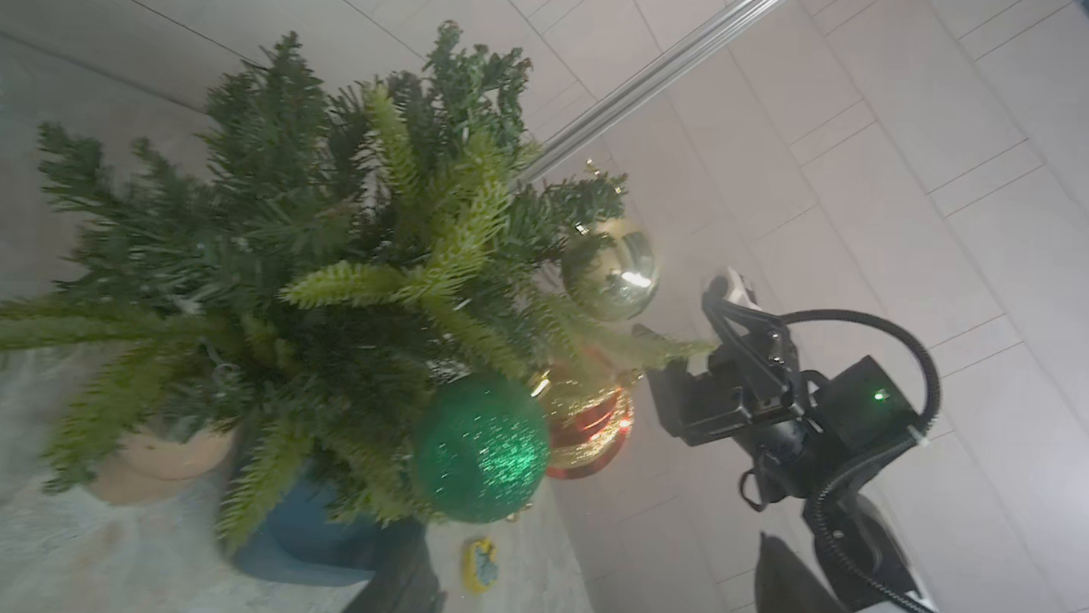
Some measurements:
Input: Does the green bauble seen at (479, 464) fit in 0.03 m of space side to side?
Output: no
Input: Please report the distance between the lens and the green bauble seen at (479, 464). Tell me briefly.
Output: The green bauble seen at (479, 464) sits about 0.183 m away.
